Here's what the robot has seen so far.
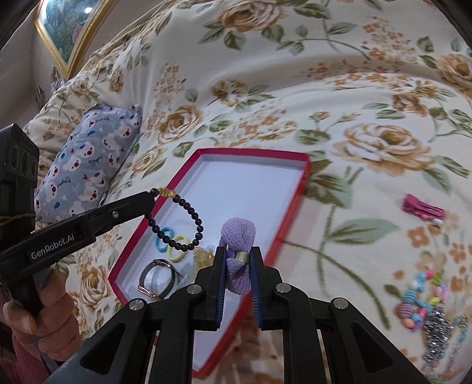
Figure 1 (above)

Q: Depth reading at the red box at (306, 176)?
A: ~22.5cm.
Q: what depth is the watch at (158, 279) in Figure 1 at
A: ~22.7cm.
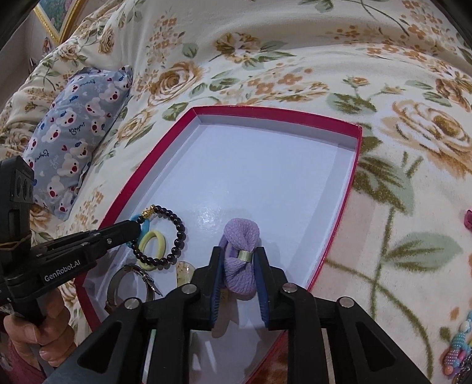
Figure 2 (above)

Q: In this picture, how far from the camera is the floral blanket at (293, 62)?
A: ~27.5cm.
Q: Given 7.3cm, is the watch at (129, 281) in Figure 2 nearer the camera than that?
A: No.
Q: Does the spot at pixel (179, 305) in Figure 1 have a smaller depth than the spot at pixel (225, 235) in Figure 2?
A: Yes.
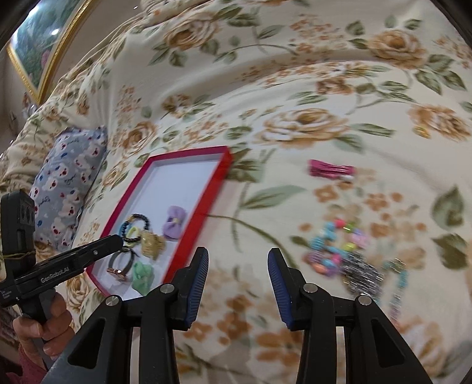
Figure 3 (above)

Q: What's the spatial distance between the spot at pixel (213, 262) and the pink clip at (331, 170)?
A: ~17.5cm.
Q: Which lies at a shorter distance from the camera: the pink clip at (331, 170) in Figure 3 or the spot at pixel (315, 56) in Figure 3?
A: The pink clip at (331, 170) in Figure 3.
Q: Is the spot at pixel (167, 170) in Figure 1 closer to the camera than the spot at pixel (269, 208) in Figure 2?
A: No.
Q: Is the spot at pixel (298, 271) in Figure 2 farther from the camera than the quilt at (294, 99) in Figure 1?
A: No.
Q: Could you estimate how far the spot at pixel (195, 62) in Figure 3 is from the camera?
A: ~44.8cm.
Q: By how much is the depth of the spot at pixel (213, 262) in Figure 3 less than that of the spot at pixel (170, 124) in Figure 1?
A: 36.0cm.
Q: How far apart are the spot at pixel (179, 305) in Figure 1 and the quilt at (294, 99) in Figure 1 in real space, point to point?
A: ~42.6cm.
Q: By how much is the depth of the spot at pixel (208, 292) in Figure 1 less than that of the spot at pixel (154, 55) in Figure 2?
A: 32.0cm.
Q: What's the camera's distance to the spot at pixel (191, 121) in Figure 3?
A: ~49.6cm.
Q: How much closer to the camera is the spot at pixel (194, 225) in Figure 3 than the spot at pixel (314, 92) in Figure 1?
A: 12.4cm.
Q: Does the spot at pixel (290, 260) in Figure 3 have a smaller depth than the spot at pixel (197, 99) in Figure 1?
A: Yes.
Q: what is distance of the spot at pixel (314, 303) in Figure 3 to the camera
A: ~6.4cm.
